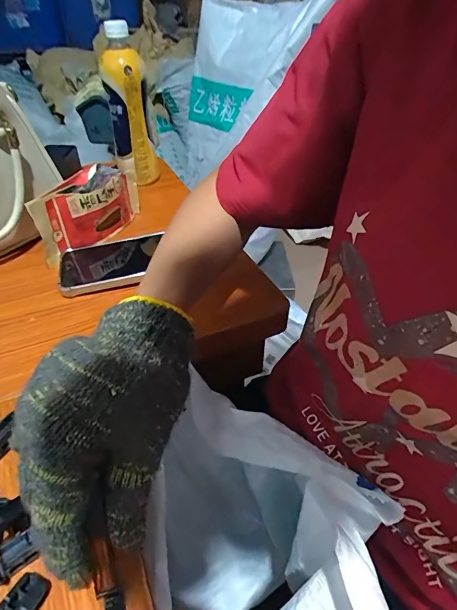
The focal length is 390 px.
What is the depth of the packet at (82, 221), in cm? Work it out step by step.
Edges: (38, 232), (135, 182)
True size ≈ 13.7 cm
Size in the image = √((135 - 38)² + (232 - 182)²) = 109 px
Distance from the camera = focal length × true size / size in the image = 390 × 13.7 / 109 = 49.0 cm
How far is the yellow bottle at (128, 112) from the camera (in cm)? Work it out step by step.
Edges: (115, 19), (138, 185)
True size ≈ 25.4 cm
Size in the image = √((138 - 115)² + (185 - 19)²) = 168 px
Distance from the camera = focal length × true size / size in the image = 390 × 25.4 / 168 = 59.0 cm
